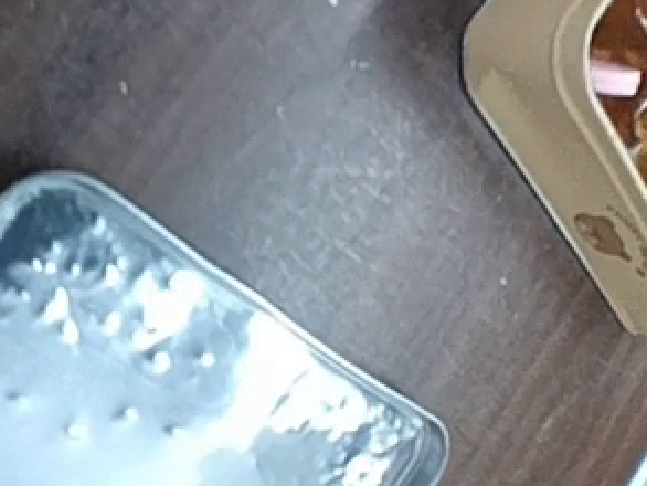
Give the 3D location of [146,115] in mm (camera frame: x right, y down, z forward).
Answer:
(-49, -36, 203)

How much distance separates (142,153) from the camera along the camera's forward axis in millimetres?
204

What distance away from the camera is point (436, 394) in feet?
0.913

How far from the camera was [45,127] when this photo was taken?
0.622ft

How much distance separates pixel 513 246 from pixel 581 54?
3.74 inches

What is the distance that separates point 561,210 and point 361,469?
0.122 m

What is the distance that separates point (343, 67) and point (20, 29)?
0.100 m

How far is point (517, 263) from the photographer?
0.284 m

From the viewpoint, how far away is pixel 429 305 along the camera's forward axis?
0.874 ft

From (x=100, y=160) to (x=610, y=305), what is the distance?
232 mm

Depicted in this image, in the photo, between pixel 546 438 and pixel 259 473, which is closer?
pixel 259 473

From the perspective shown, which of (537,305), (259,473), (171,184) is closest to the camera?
(171,184)

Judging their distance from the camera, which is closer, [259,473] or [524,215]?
[259,473]

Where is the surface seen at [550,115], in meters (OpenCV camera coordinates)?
(0.073, -0.039, 0.228)

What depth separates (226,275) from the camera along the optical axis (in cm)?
21.3

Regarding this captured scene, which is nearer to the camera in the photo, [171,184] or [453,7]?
[171,184]

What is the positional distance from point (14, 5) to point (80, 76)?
0.088 feet

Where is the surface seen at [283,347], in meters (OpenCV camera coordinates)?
(-0.012, 0.034, 0.237)

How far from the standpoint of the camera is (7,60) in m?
0.180

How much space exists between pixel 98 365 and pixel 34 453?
0.034m

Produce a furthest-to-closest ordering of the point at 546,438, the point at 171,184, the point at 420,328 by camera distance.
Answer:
1. the point at 546,438
2. the point at 420,328
3. the point at 171,184

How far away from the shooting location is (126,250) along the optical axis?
0.205 m

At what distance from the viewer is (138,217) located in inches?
7.88
